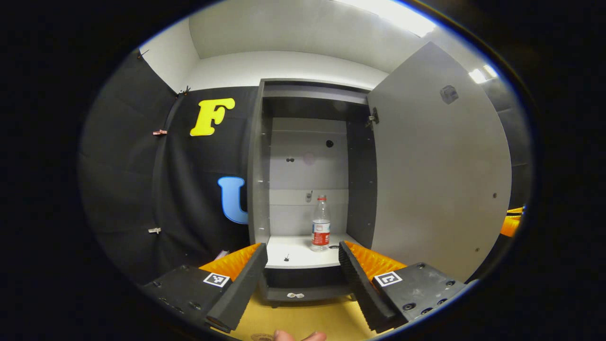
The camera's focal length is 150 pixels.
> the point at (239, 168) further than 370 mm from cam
yes
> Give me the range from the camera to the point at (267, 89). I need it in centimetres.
40.4 cm
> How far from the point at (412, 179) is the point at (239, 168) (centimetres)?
80.3 cm
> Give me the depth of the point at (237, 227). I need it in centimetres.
76.0 cm
